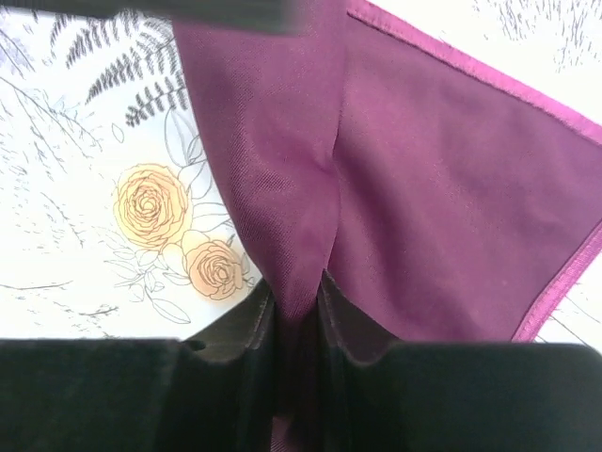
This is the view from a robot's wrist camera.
- what is distance of the napkin located at (433, 207) to the camera
Reply in plain English.
- Roughly 0.144 m from the viewpoint.
- Who's closer to the camera, point (46, 144) or point (385, 68)? Reply in plain English.
- Point (385, 68), it seems.
- Give me the range from the camera to point (88, 313). Reply in plain English.
- Roughly 0.178 m.
